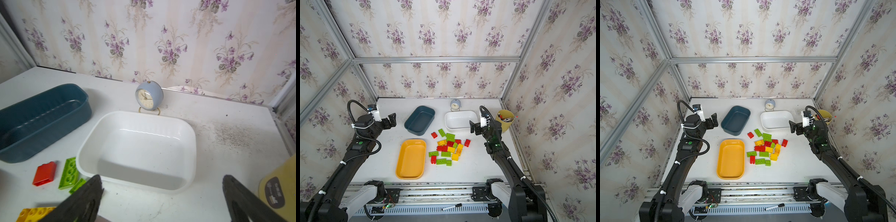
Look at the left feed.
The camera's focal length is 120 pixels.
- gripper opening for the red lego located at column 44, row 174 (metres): 0.043
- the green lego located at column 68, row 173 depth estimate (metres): 0.286
